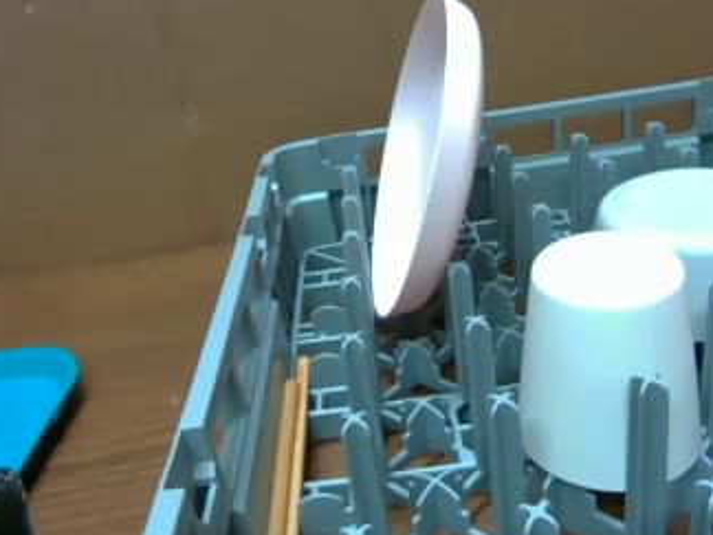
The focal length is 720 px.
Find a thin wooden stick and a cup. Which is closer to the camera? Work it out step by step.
Thin wooden stick: pixel (302, 364), depth ≈ 40.8 cm
Cup: pixel (606, 307), depth ≈ 25.3 cm
Depths: 25.3 < 40.8
Closer to the camera: cup
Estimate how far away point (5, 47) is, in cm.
56.5
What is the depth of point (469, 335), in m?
0.294
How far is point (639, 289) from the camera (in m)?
0.258
